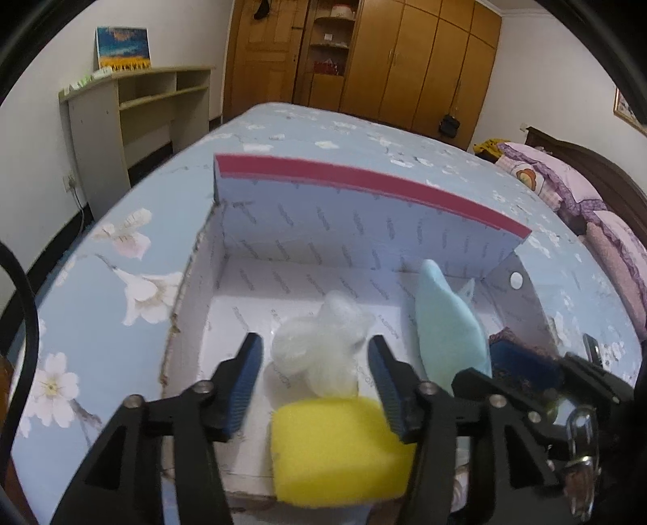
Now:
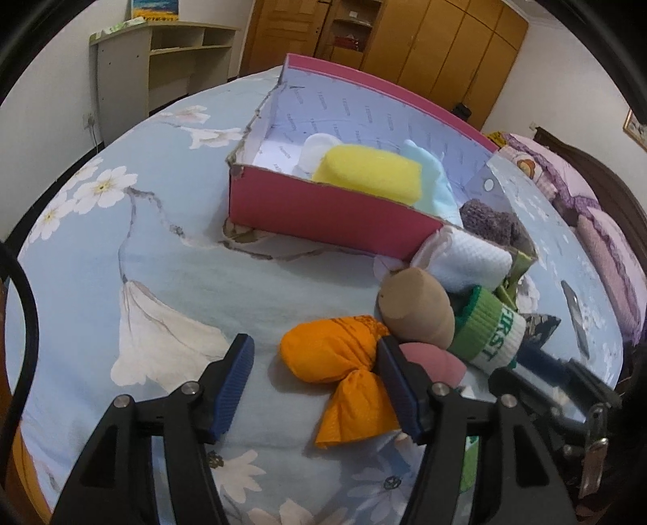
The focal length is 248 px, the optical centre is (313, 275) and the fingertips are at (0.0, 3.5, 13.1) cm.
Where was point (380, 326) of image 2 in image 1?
out of view
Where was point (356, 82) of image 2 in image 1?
[332, 183]
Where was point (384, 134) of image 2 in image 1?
[383, 244]
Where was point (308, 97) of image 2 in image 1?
[263, 213]
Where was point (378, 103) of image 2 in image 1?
[371, 205]
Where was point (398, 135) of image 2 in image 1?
[403, 243]
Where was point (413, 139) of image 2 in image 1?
[430, 252]
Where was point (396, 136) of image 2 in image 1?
[401, 245]
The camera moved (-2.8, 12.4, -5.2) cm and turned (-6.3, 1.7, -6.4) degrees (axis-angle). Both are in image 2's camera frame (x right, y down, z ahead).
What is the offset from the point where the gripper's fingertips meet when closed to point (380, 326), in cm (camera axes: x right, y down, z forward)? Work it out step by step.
Same point in image 1: out of view, so can't triangulate
Estimated depth ≈ 11.8 cm
Right of the camera = (x - centre x) * depth / focal length = (380 - 313) * 11.8 / 248 = 3.2 cm
Down from the camera = (y - centre y) * depth / focal length = (326 - 275) * 11.8 / 248 = 2.4 cm
From the fingertips = (right, down, depth) - fingertips = (3.2, 2.4, 11.8) - (0.0, 3.5, 13.1) = (3.2, -1.1, -1.3) cm
Between the fingers? maybe
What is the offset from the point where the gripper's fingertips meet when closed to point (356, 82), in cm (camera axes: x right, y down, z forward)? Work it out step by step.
Same point in image 1: (332, 183)
Lens distortion: too large to triangulate
Estimated depth ≈ 19.3 cm
Right of the camera ≈ 4.4 cm
Down from the camera ≈ -19.6 cm
From the fingertips = (right, down, depth) - fingertips = (4.4, -19.6, 19.3) - (0.0, 3.5, 13.1) = (4.4, -23.1, 6.2) cm
Between the fingers? no
